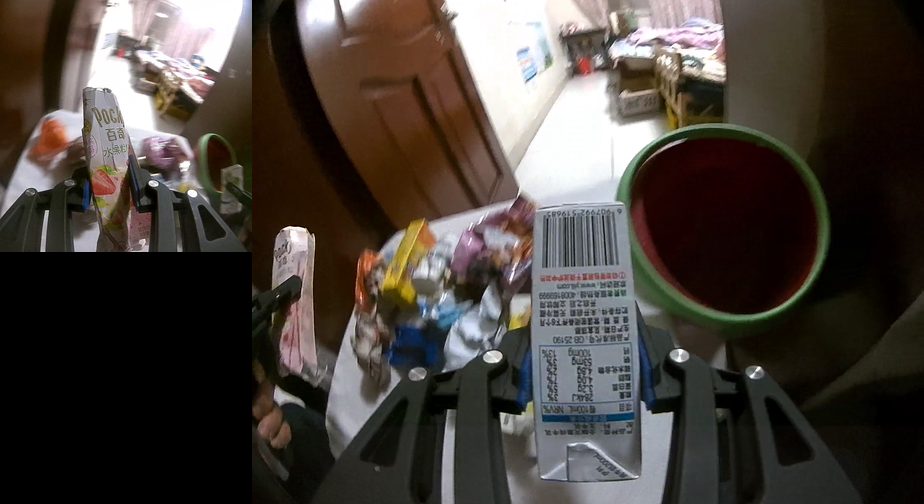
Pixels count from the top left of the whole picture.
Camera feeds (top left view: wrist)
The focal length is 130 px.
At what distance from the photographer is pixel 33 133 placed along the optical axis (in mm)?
299

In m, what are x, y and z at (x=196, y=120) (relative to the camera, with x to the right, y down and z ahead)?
(0.586, -0.048, 0.976)

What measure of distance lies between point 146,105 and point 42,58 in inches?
56.87

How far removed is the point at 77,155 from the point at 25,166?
0.422ft

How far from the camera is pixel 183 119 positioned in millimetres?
1655

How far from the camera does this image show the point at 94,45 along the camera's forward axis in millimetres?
794

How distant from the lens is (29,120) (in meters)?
0.270

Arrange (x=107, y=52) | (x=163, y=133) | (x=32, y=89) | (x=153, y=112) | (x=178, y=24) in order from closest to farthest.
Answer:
(x=32, y=89)
(x=163, y=133)
(x=153, y=112)
(x=107, y=52)
(x=178, y=24)

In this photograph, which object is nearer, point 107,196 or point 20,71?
point 107,196

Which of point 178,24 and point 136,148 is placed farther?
point 178,24

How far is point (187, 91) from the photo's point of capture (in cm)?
126.2

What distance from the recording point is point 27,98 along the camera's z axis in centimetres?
24.0

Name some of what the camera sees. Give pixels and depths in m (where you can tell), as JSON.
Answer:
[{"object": "bin", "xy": [216, 160], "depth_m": 0.479}, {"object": "white table", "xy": [31, 185]}, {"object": "orange bag", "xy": [48, 141], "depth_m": 0.244}, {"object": "pink strawberry Pocky box", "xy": [106, 145], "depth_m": 0.091}, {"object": "carton", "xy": [226, 201]}]

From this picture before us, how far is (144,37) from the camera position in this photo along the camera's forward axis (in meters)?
3.242

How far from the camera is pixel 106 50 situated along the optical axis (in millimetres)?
2310

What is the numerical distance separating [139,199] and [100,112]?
0.067 m

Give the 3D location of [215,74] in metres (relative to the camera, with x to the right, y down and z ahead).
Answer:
(2.445, -1.332, 2.684)

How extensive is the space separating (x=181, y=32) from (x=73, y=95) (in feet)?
13.660
